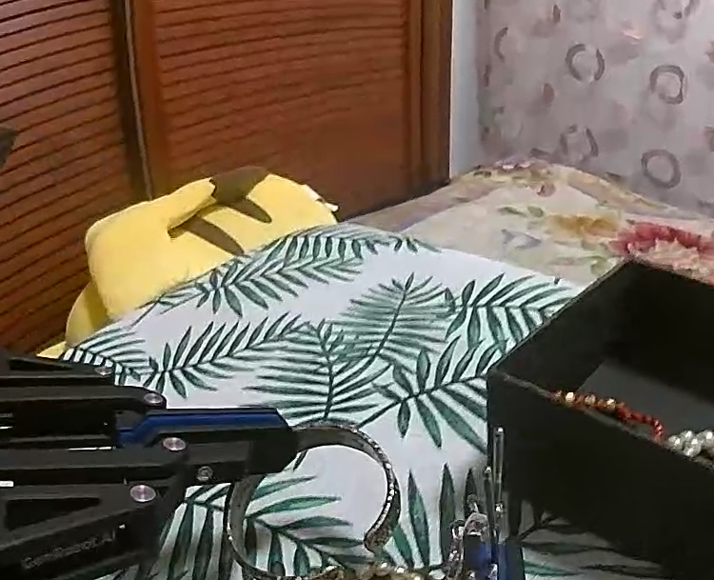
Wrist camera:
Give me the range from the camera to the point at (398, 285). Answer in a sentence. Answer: Along the camera's viewing axis, the point at (398, 285) is 39.4cm out.
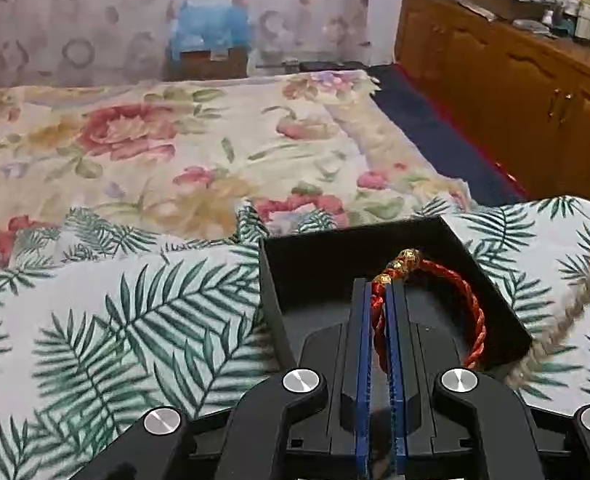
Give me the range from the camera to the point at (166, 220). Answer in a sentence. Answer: Along the camera's viewing axis, the point at (166, 220) is 78.9cm out.
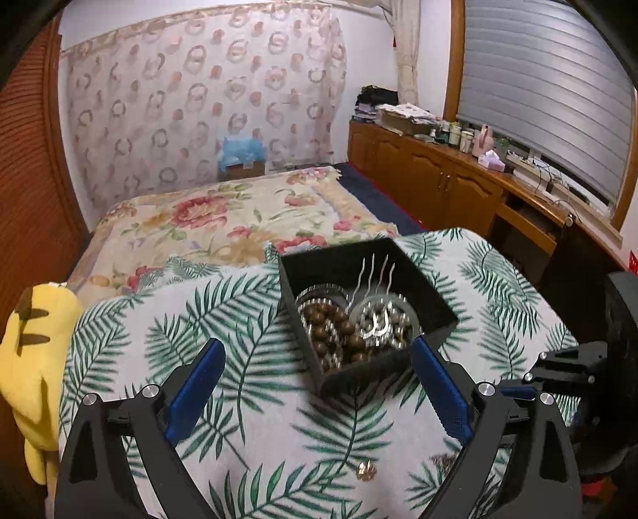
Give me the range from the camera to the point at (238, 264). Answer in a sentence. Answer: Along the camera's viewing axis, the point at (238, 264) is 71.0cm out.
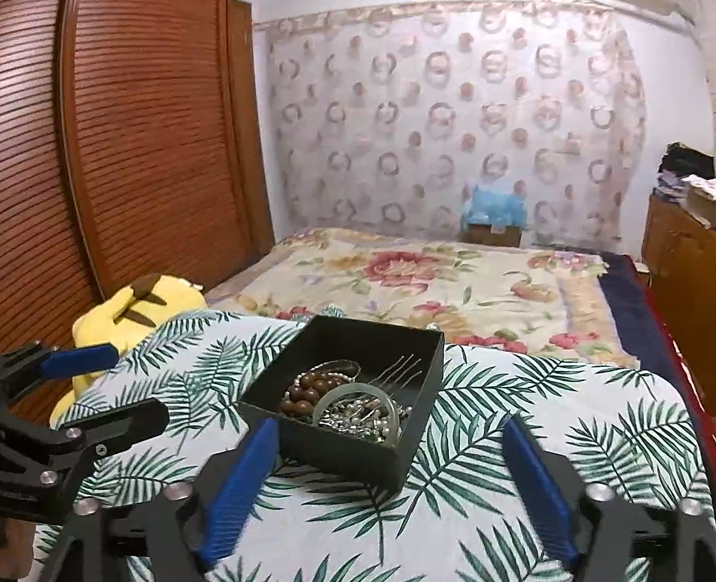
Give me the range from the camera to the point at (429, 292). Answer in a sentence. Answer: Along the camera's viewing axis, the point at (429, 292) is 107.0cm out.
